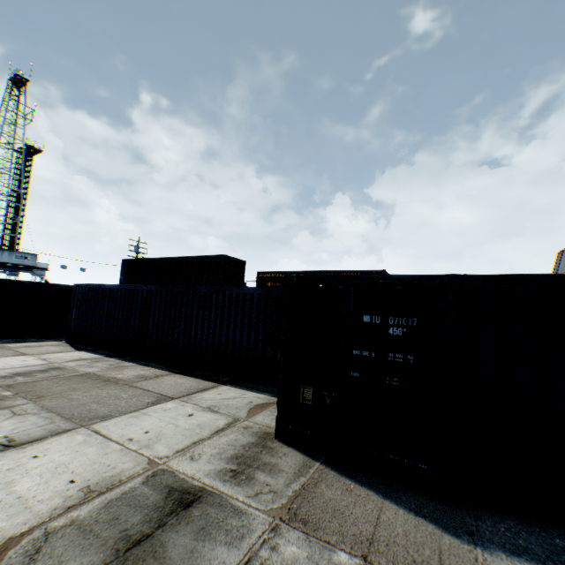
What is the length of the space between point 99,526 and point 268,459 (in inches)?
89.2

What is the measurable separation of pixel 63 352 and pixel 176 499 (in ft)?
37.1

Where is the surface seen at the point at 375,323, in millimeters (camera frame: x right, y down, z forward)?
(1518, 669, 4605)

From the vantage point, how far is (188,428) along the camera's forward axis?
209 inches

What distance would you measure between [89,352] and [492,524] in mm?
13711

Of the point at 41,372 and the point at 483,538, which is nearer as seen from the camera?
the point at 483,538

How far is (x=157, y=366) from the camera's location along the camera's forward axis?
10195 mm

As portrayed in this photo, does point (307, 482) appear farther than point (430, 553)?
Yes

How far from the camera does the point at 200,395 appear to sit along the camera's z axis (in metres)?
7.34

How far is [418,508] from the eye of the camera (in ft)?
11.5

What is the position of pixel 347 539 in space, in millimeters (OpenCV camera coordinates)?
(677, 2683, 2945)

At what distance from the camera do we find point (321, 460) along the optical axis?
4492 millimetres

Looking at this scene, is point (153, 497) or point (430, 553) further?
point (153, 497)

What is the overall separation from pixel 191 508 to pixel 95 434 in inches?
106

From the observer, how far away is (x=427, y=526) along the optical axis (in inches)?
126

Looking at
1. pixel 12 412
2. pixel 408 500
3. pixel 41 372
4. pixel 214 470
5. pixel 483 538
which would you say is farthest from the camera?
pixel 41 372

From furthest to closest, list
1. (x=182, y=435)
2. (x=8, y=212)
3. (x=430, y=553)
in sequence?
1. (x=8, y=212)
2. (x=182, y=435)
3. (x=430, y=553)

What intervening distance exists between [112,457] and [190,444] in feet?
3.68

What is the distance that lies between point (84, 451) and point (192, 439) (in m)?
1.57

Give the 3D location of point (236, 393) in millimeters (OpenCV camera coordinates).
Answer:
(-1261, 3013, 7684)

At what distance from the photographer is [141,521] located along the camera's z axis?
3014mm

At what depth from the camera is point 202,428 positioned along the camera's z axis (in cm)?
536

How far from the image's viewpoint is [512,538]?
312cm
